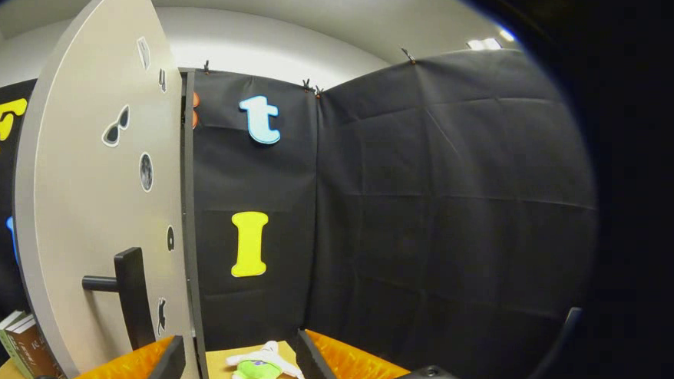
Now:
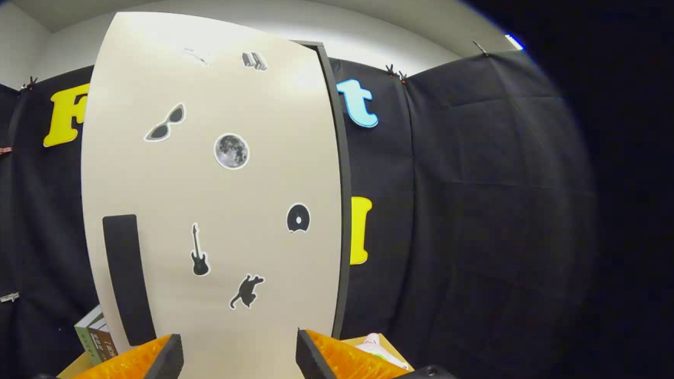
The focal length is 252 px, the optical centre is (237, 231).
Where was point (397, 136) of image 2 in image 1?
[300, 151]
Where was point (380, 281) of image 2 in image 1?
[280, 292]
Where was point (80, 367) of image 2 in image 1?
[10, 368]
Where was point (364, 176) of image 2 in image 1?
[261, 192]
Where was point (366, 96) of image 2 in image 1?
[272, 112]
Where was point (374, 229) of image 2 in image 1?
[271, 242]
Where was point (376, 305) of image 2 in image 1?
[280, 314]
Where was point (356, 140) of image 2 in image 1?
[254, 156]
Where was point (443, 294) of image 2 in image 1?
[347, 303]
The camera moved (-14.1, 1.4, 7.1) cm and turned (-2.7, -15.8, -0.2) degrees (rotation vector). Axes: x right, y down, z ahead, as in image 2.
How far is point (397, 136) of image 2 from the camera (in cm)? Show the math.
In image 1: (300, 151)
Lens distortion: too large to triangulate
Depth by eye ~ 90.9 cm
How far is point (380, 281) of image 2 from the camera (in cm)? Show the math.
In image 1: (280, 292)
Lens distortion: too large to triangulate
Depth by eye ~ 101.6 cm
